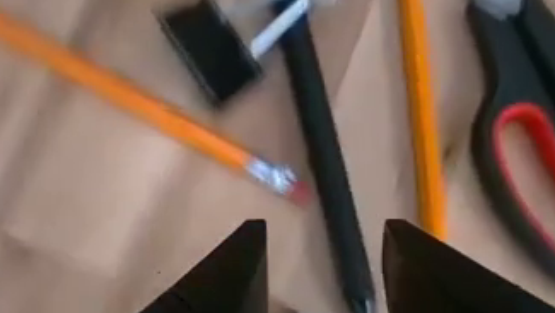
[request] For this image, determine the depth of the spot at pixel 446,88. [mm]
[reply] ~181mm
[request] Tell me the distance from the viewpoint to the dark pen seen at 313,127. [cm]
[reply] ~16.9cm
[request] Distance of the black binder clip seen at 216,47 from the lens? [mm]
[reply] ~167mm
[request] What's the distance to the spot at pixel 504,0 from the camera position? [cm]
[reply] ~18.2cm
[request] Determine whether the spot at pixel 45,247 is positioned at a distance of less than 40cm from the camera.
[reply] yes
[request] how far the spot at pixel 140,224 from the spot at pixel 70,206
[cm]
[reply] ~2.1cm
